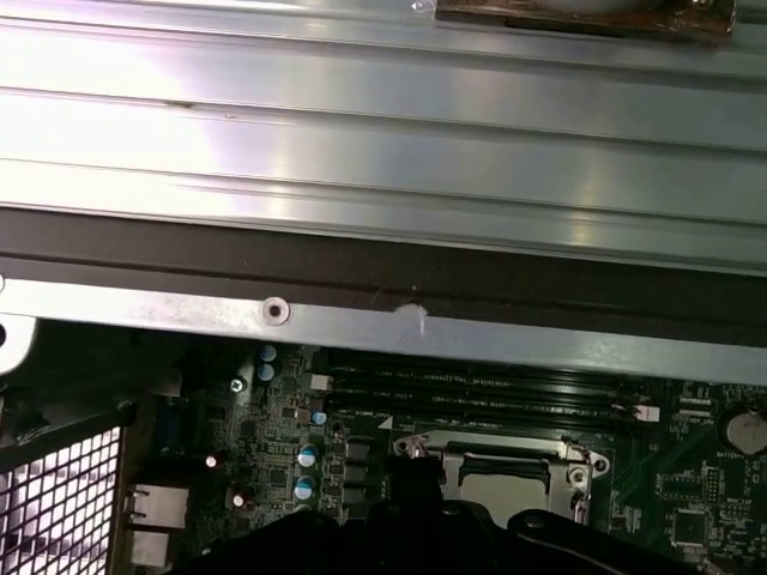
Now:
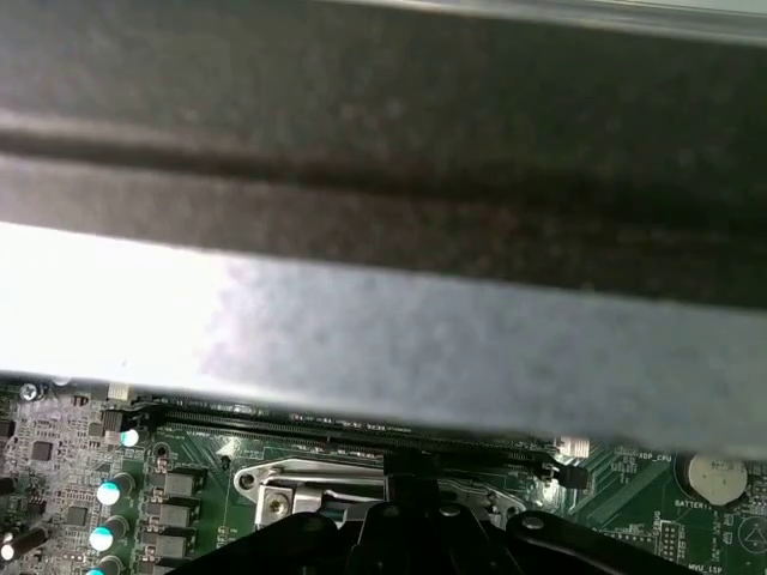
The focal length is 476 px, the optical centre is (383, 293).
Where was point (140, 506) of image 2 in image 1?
[323, 467]
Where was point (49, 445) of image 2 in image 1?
[252, 425]
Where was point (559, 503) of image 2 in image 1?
[633, 457]
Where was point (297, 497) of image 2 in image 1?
[445, 458]
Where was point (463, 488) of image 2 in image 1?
[564, 449]
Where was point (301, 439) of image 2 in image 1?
[442, 414]
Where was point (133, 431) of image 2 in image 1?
[323, 413]
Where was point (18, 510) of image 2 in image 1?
[233, 473]
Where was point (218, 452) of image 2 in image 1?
[380, 426]
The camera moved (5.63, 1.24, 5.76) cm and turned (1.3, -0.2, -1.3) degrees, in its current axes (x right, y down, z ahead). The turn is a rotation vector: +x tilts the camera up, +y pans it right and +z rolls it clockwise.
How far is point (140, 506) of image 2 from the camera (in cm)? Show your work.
Same point in image 1: (323, 467)
Lens distortion: small
Corrected for the turn = (323, 467) rotated by (-1.3, 0.2, 1.3) degrees = (320, 478)
Shift in x = 320 - 140 = 180 px
Pixels from centre = 320 - 383 = -63 px
Depth = (focal length * move right - pixels from centre * move ahead) / shift = (476 * 5.63 - (-63) * 5.76) / 180 = (2679.88 - (-362.88)) / 180 = 3042.76 / 180 = 16.9 cm
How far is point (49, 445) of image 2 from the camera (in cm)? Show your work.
Same point in image 1: (252, 425)
Lens distortion: small
Corrected for the turn = (252, 425) rotated by (-1.3, 0.2, 1.3) degrees = (250, 434)
Shift in x = 250 - 49 = 201 px
Pixels from centre = 250 - 383 = -133 px
Depth = (focal length * move right - pixels from centre * move ahead) / shift = (476 * 5.63 - (-133) * 5.76) / 201 = (2679.88 - (-766.08)) / 201 = 3445.96 / 201 = 17.1 cm
